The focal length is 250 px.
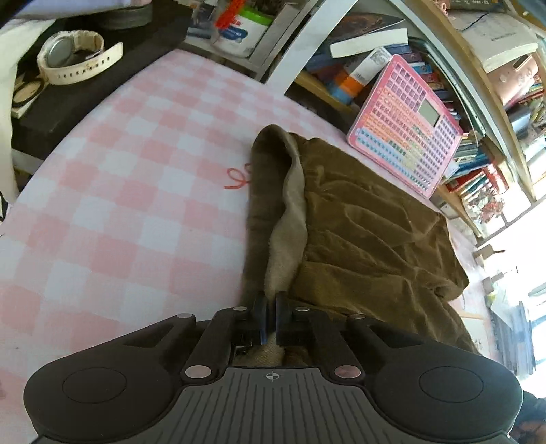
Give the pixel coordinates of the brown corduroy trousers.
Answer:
(369,232)

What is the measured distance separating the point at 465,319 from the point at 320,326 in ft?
1.619

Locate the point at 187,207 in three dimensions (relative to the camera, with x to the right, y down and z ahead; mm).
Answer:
(-67, -22, 188)

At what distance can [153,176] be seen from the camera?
7.23 inches

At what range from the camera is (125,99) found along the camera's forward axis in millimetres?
206

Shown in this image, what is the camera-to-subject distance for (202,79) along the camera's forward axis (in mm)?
299

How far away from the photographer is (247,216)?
216 mm

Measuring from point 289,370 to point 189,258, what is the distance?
12.6 centimetres

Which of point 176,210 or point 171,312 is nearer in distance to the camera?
point 171,312

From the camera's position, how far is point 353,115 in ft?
1.464

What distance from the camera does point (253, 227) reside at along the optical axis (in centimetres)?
21.3

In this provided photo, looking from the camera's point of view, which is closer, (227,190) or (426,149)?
(227,190)

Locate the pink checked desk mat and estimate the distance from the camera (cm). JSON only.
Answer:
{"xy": [130, 191], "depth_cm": 16.6}

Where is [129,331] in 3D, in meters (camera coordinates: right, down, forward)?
(-0.084, 0.055, 0.122)

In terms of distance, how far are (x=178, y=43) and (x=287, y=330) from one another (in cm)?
45.5

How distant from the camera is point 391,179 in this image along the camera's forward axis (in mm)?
472

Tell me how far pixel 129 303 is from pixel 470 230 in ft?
3.191

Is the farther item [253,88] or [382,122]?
[382,122]

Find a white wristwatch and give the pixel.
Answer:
[73,56]

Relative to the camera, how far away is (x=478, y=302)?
49.0 cm
